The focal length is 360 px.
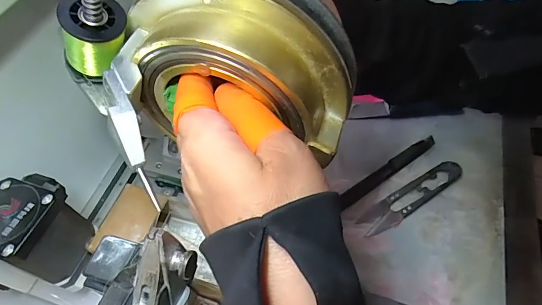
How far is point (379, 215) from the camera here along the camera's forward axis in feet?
0.979

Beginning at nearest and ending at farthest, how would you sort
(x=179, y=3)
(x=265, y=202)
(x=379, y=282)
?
(x=265, y=202) → (x=179, y=3) → (x=379, y=282)

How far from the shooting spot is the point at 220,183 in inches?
5.20

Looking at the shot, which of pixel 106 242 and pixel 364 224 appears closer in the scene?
pixel 106 242

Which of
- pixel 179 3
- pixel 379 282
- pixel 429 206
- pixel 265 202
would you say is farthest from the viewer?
pixel 429 206

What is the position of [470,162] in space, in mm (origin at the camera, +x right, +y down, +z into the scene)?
(178, 9, 321)

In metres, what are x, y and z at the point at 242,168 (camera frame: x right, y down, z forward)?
(-0.010, 0.006, 0.130)

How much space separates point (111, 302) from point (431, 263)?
22.7cm

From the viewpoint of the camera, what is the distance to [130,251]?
0.559 feet

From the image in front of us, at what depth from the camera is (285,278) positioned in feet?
0.399

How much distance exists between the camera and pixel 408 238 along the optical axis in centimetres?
28.8

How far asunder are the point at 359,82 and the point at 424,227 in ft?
0.450

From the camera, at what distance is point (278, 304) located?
0.400 ft

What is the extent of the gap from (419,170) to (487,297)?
0.110m

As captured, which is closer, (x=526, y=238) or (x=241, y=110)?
(x=241, y=110)

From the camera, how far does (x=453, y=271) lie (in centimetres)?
27.1

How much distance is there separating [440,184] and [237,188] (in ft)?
0.776

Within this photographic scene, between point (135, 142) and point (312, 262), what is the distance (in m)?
0.091

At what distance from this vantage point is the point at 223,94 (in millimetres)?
167

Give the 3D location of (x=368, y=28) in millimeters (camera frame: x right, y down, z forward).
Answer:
(62, -78, 226)

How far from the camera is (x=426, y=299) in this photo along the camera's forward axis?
0.860ft

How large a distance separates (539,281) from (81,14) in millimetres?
336
